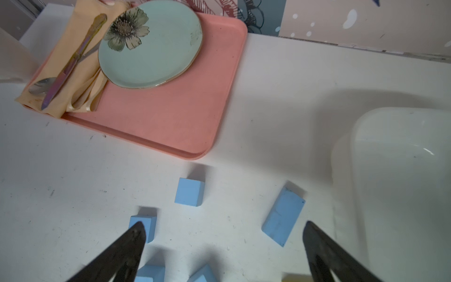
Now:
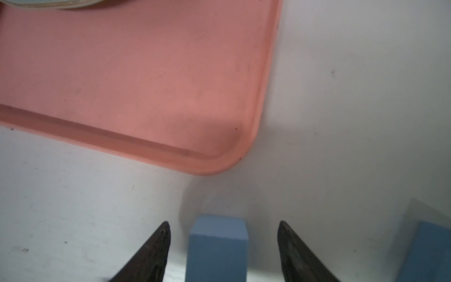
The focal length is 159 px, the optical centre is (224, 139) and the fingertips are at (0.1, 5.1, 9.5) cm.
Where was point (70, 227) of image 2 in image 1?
[126, 182]
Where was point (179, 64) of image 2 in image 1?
[184, 114]
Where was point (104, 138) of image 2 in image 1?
[147, 142]
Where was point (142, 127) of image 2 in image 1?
[164, 139]
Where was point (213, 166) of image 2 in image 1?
[194, 157]
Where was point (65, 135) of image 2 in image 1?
[129, 139]
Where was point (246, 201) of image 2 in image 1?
[207, 175]
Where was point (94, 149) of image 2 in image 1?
[142, 146]
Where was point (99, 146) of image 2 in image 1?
[145, 145]
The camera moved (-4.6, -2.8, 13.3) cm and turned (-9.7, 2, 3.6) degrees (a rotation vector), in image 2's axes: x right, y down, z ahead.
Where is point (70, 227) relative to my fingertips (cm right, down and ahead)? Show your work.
In image 1: (126, 182)
Lens distortion: small
Without the rotation = (126, 182) rotated by (9.7, -2, -3.6) degrees = (124, 161)
Parallax in y = 161 - 227 = -66 px
Pixels from centre = 161 - 139 = 22 px
Depth = (focal length · move down - pixels from centre · move ahead) / parallax = (159 · (-2.8) - 22 · 13.3) / (-66) = (-445.2 - 292.6) / (-66) = -737.8 / (-66) = 11.2 cm
Right of the camera ≈ -10.9 cm
Down from the camera ≈ 5.8 cm
Offset = (right, down, depth) - fingertips = (-10.9, 5.8, 11.2) - (0.1, 5.1, 9.5) = (-11.0, 0.7, 1.7) cm
Between the fingers? no
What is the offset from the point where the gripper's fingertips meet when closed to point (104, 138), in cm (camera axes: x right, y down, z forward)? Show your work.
In image 1: (147, 142)
Lens distortion: small
Without the rotation = (147, 142) rotated by (9.7, -2, -3.6) degrees = (139, 120)
Parallax in x = 139 - 104 = 35 px
Pixels from centre = 139 - 224 = -85 px
Depth = (focal length · move right - pixels from centre · move ahead) / parallax = (159 · (-4.6) - (-85) · 13.3) / 35 = (-731.4 - (-1130.5)) / 35 = 399.1 / 35 = 11.4 cm
Right of the camera = (x - centre x) · depth / focal length = (104 - 224) · 11.4 / 159 = -8.6 cm
Down from the camera = (y - centre y) · depth / focal length = (138 - 139) · 11.4 / 159 = -0.1 cm
Offset = (right, down, depth) - fingertips = (-8.6, -0.1, 11.4) - (0.1, 5.1, 9.5) = (-8.7, -5.2, 1.9) cm
Between the fingers? no
